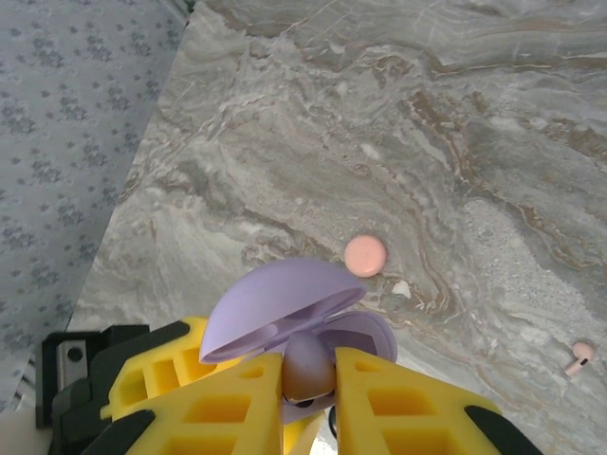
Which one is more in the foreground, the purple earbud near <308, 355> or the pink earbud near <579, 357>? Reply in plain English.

The purple earbud is closest.

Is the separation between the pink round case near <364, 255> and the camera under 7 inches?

No.

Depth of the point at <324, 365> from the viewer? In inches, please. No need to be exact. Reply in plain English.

Maybe 4 inches.

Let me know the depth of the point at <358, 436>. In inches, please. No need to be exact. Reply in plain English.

The depth is 2 inches.

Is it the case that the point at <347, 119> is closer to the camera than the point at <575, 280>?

No.

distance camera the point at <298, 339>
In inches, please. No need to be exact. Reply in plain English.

4 inches.

